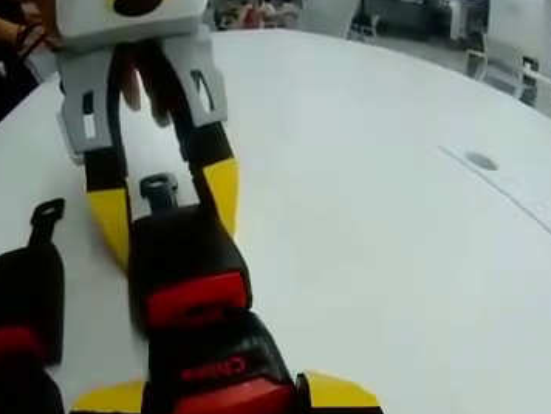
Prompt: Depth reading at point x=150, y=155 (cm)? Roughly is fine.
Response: Close to 29 centimeters.

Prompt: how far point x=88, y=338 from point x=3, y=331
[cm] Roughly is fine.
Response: Around 4 centimeters.

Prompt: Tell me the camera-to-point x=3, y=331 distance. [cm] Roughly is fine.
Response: 9 centimeters from the camera.

